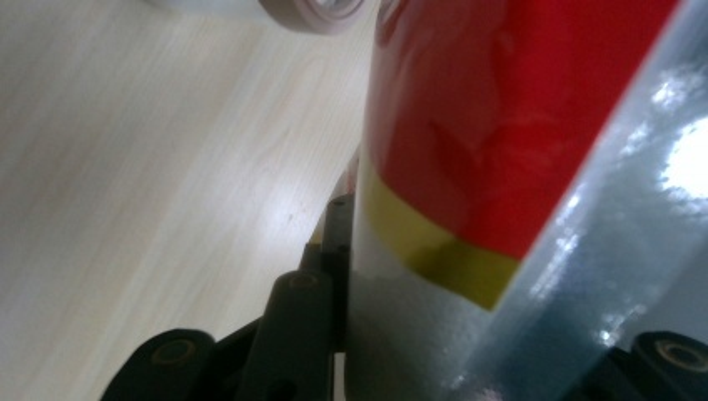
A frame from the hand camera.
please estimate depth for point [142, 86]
Approximately 182mm.

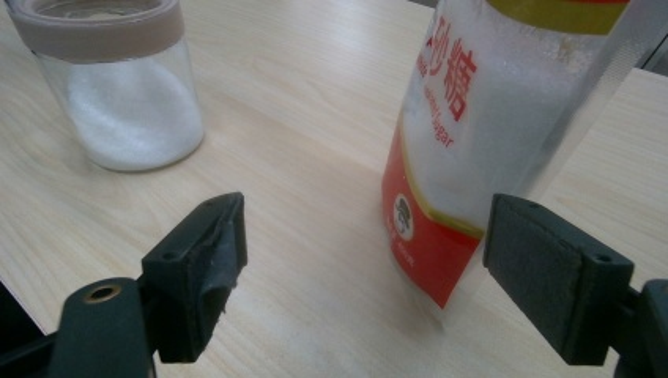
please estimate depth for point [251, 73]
Approximately 336mm.

